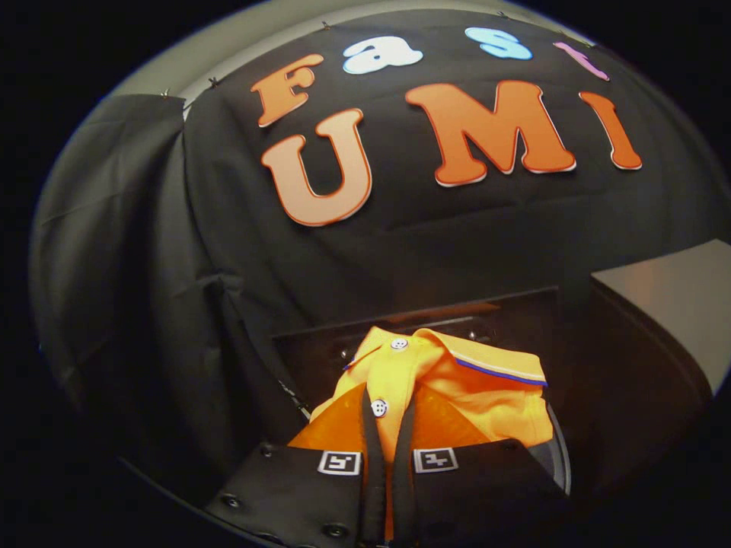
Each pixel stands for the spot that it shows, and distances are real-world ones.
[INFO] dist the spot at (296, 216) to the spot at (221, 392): 24.7 inches
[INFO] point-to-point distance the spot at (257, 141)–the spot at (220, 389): 33.1 inches
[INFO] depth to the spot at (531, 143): 15.1 inches
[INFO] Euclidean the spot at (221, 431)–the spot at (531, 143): 48.0 inches
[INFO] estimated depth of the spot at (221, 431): 20.6 inches
